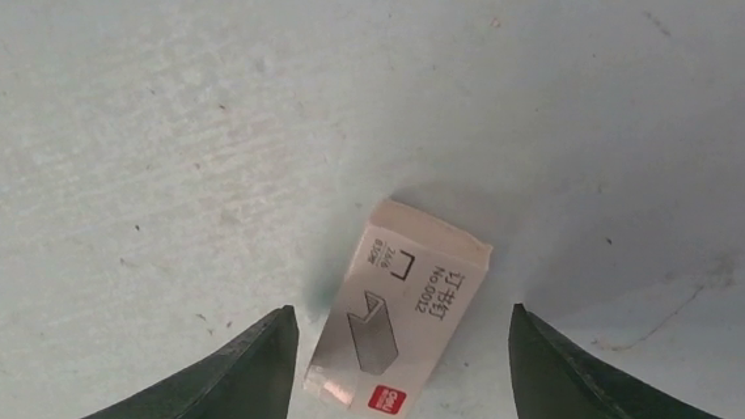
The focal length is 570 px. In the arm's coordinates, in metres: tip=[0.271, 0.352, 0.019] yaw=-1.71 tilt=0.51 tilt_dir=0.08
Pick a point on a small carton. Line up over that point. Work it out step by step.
Small carton: at (419, 266)
Where the gripper would land: (400, 320)
Offset right in the picture ≈ 0.006 m
Offset up in the picture ≈ 0.021 m
Picture right, in the arm's axes = (cos(yaw), sin(yaw)) = (cos(-1.71), sin(-1.71)) = (-0.139, -0.990)
Picture up, in the arm's axes = (-sin(yaw), cos(yaw)) = (0.990, -0.139)
Move = offset right × picture right + offset up × picture up = 0.006 × (-0.139, -0.990) + 0.021 × (0.990, -0.139) = (0.020, -0.009) m
Goal = tip + move = (0.271, 0.352) + (0.020, -0.009) = (0.291, 0.343) m
Distance to move = √(0.020² + (-0.009)²) = 0.022 m
Lined up already (within 0.02 m)? 0.022 ≥ 0.02, so no
